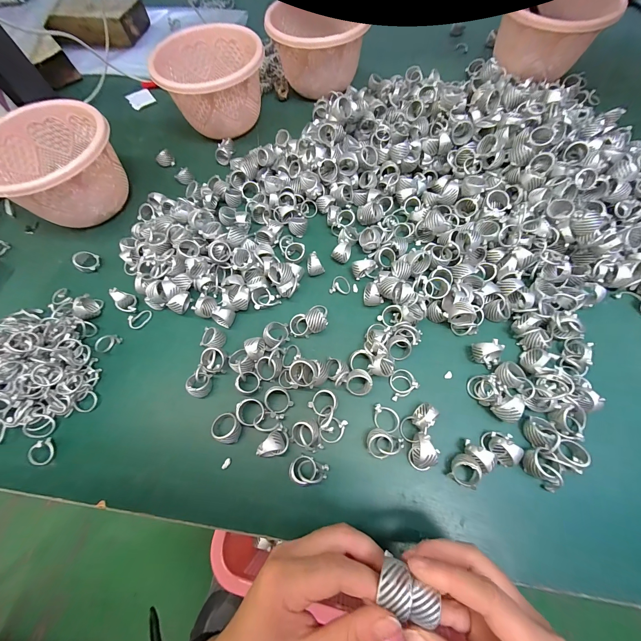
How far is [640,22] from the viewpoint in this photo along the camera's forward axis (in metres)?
0.506

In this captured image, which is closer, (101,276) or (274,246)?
(274,246)

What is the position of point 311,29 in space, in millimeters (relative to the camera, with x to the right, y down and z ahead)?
(-14, -454, 435)

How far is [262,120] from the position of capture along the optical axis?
449 millimetres

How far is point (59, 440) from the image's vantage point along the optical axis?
0.861ft

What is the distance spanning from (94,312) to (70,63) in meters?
0.534

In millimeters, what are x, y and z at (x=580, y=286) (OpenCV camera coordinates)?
(269, -35, 288)

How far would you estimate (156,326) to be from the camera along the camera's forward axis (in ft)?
1.008

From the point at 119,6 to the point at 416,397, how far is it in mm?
840

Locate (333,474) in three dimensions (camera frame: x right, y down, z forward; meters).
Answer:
(0.011, 0.132, 0.239)

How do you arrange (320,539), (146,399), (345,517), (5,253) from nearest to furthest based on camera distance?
(320,539), (345,517), (146,399), (5,253)

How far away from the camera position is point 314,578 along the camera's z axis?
14.6cm

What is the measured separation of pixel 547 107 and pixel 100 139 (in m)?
0.504

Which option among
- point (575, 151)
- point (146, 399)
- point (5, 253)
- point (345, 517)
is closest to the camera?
point (345, 517)

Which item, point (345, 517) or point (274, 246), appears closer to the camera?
point (345, 517)

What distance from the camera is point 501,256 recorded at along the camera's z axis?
29.7cm

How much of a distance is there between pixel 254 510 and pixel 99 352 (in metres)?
0.222

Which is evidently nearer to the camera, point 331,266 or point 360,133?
point 331,266

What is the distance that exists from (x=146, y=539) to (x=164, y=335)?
1.058m

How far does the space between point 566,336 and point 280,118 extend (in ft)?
1.636

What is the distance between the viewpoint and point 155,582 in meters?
0.926

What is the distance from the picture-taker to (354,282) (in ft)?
1.033

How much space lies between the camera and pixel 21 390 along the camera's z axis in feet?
0.845
